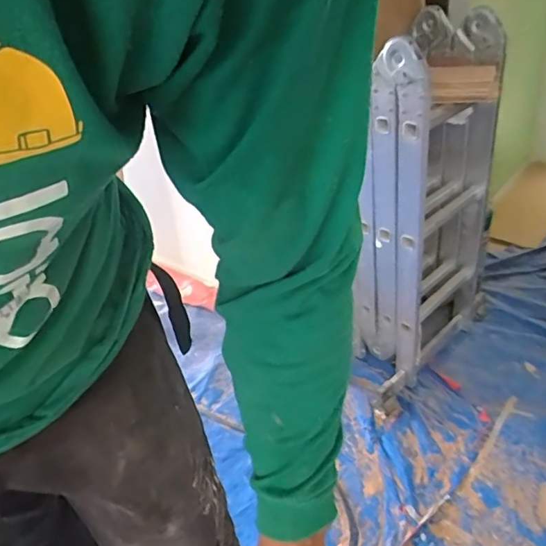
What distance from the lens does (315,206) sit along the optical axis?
28.6 cm

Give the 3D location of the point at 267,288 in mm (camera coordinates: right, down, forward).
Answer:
(-3, 11, 333)

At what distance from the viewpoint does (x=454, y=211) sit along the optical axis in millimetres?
1431

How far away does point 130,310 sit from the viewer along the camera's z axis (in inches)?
18.24

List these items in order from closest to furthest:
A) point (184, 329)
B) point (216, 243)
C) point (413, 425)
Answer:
point (216, 243) → point (184, 329) → point (413, 425)

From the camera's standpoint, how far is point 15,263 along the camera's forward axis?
9.76 inches

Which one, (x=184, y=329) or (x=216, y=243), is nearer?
(x=216, y=243)

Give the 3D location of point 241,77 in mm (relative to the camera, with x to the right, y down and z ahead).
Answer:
(-13, -84, 217)

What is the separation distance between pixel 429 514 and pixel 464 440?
0.242 m

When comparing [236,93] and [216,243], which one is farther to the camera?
[216,243]

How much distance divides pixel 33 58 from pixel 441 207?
1382 millimetres

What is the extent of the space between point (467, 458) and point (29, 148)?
1359mm

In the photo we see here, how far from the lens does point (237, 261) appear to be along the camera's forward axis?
330 millimetres

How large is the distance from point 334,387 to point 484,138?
42.48 inches

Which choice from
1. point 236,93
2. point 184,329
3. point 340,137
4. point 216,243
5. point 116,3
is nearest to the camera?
point 116,3

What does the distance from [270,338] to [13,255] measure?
0.179 meters

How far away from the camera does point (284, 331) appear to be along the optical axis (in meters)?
0.357

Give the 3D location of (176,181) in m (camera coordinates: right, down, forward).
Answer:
(-0.058, -0.056, 0.309)

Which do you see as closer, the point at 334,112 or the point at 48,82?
the point at 48,82

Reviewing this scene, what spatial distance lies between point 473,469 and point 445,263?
0.621m

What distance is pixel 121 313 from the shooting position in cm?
45.9

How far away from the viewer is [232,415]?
1.543 metres

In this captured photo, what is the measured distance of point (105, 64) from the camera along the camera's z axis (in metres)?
0.188
